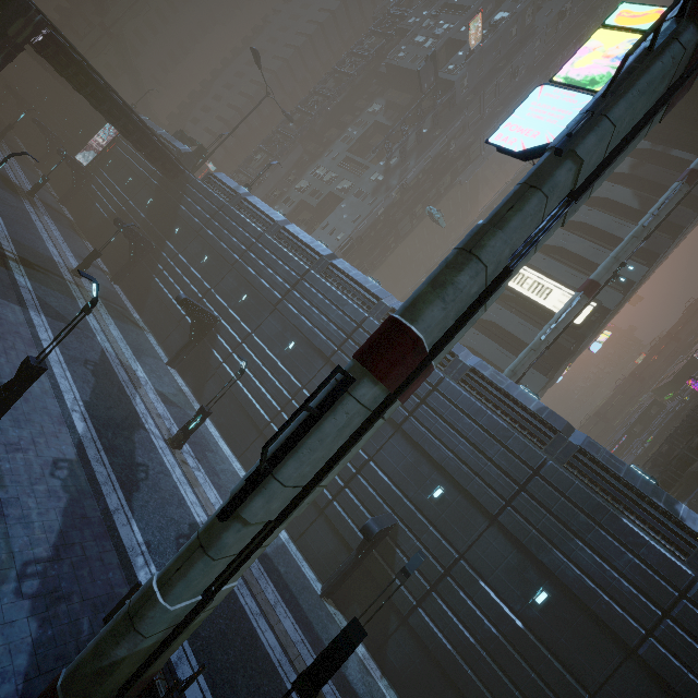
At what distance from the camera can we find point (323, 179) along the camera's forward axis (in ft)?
157

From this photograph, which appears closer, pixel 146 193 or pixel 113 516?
pixel 113 516

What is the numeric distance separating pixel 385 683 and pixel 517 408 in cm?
1344

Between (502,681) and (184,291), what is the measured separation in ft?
97.4

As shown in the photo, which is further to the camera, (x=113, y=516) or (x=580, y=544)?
(x=580, y=544)

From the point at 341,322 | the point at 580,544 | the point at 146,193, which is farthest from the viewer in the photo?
the point at 146,193

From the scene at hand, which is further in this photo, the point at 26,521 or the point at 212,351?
the point at 212,351

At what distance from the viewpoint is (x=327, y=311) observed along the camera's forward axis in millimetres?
22625

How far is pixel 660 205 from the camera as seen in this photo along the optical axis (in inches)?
810

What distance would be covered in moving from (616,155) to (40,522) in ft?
54.9

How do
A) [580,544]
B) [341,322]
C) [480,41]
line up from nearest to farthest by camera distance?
[580,544], [341,322], [480,41]

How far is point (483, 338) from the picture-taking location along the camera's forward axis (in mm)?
30297

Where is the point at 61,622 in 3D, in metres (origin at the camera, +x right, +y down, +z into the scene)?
(-6.71, 6.38, 8.15)

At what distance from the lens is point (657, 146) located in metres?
31.0

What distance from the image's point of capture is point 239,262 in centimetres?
2697

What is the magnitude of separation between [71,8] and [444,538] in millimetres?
108260

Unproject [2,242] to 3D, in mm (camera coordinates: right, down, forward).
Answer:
(-21193, -6508, 21359)

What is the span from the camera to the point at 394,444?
60.7ft

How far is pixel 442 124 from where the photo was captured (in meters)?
43.8

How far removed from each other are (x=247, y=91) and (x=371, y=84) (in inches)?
980

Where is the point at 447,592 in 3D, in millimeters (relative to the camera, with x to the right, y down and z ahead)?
(4342, 10722, 15352)

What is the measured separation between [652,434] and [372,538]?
4114 cm

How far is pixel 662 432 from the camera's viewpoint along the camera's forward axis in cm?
3666
